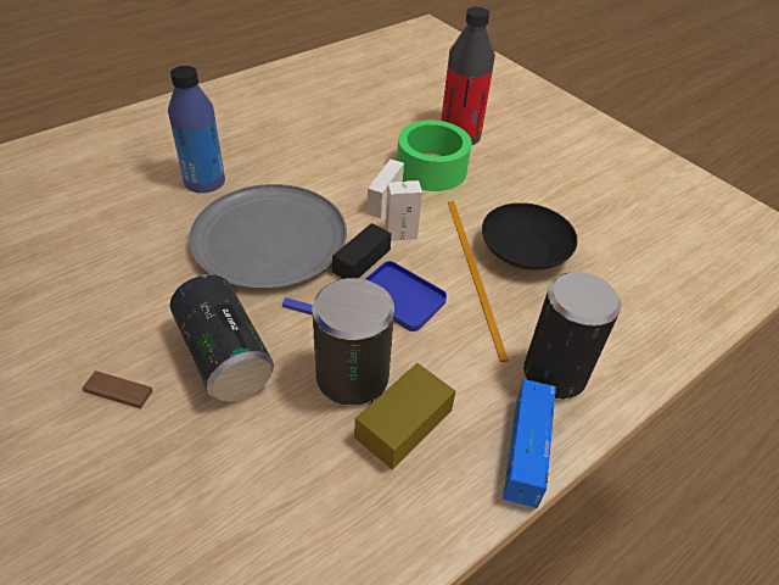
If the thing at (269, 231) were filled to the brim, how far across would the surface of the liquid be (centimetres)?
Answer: 18.4 centimeters.
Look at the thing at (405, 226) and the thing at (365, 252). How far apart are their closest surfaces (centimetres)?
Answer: 1.1 centimeters.
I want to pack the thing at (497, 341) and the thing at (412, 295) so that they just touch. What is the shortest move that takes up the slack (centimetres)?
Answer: 3.9 centimeters.
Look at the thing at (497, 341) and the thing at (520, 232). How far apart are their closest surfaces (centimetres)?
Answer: 2.2 centimeters.
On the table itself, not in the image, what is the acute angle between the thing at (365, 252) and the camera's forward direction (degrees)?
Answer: 33 degrees.
